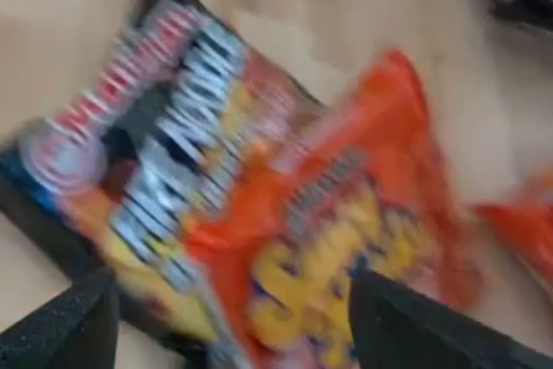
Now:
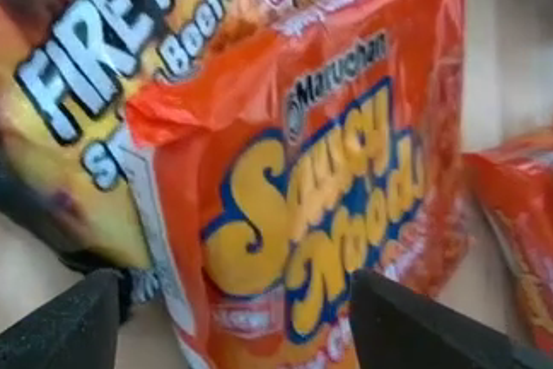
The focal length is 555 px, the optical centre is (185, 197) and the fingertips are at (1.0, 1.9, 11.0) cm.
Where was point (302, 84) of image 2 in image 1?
[297, 199]
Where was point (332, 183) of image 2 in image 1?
[334, 260]
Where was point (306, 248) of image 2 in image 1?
[322, 309]
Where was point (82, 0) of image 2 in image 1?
[142, 169]
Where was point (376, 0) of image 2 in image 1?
[346, 128]
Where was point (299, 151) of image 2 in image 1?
[303, 244]
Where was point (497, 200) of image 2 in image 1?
[517, 239]
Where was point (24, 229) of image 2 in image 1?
[130, 325]
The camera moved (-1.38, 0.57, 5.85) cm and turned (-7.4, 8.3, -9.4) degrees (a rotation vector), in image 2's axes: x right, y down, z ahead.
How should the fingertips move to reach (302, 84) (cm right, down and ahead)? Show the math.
Match in image 1: (297, 199)
Lens distortion: small
Corrected for the turn = (297, 199) rotated by (7.4, -8.3, 9.4) degrees = (220, 139)
Shift in x = 220 - 302 = -82 px
Pixels from centre = 220 - 185 = 35 px
Depth = (focal length * move right - pixels from centre * move ahead) / shift = (555 * (-1.38) - 35 * 5.85) / (-82) = (-765.9 - 204.75) / (-82) = -970.65 / (-82) = 11.8 cm
Right of the camera = (x - centre x) * depth / focal length = (302 - 185) * 11.8 / 555 = 2.5 cm
Down from the camera = (y - centre y) * depth / focal length = (84 - 197) * 11.8 / 555 = -2.4 cm
Offset = (right, down, depth) - fingertips = (2.5, -2.4, 11.8) - (1.0, 1.9, 11.0) = (1.5, -4.3, 0.8) cm
Between the fingers? no
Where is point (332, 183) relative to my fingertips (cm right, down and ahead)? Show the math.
Match in image 1: (334, 260)
Lens distortion: small
Corrected for the turn = (334, 260) rotated by (7.4, -8.3, 9.4) degrees = (244, 204)
Shift in x = 244 - 332 = -88 px
Pixels from centre = 244 - 185 = 59 px
Depth = (focal length * move right - pixels from centre * move ahead) / shift = (555 * (-1.38) - 59 * 5.85) / (-88) = (-765.9 - 345.15) / (-88) = -1111.05 / (-88) = 12.6 cm
Right of the camera = (x - centre x) * depth / focal length = (332 - 185) * 12.6 / 555 = 3.3 cm
Down from the camera = (y - centre y) * depth / focal length = (183 - 197) * 12.6 / 555 = -0.3 cm
Offset = (right, down, depth) - fingertips = (3.3, -0.3, 12.6) - (1.0, 1.9, 11.0) = (2.3, -2.2, 1.6) cm
Between the fingers? no
